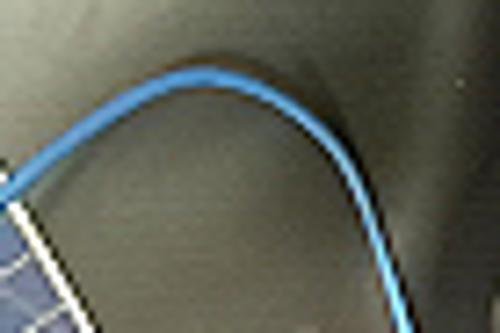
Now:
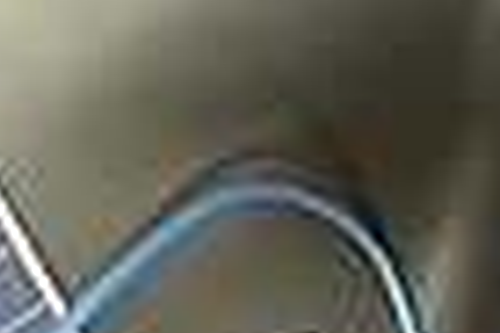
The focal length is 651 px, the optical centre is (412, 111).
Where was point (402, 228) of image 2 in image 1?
[370, 139]
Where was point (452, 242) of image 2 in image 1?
[424, 158]
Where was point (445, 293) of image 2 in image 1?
[415, 207]
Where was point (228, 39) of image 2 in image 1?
out of view
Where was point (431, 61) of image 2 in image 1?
out of view
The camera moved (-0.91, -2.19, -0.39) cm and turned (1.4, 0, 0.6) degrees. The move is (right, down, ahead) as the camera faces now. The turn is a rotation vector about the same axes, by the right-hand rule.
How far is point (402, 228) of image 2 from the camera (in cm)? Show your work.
Match in image 1: (370, 139)
Lens distortion: small
Corrected for the turn = (370, 139) rotated by (-1.4, 0, -0.6) degrees = (370, 155)
Disparity in y = 155 - 228 = -73 px
Pixels from centre = 155 - 111 = 44 px
Depth = (focal length * move down - pixels from centre * move ahead) / disparity = (651 * (-2.19) - 44 * (-0.39)) / (-73) = (-1425.69 - (-17.16)) / (-73) = -1408.53 / (-73) = 19.3 cm
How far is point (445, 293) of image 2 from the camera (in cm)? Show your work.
Match in image 1: (415, 207)
Lens distortion: small
Corrected for the turn = (415, 207) rotated by (-1.4, 0, -0.6) degrees = (416, 223)
Disparity in y = 223 - 293 = -70 px
Pixels from centre = 223 - 111 = 112 px
Depth = (focal length * move down - pixels from centre * move ahead) / disparity = (651 * (-2.19) - 112 * (-0.39)) / (-70) = (-1425.69 - (-43.68)) / (-70) = -1382.01 / (-70) = 19.7 cm
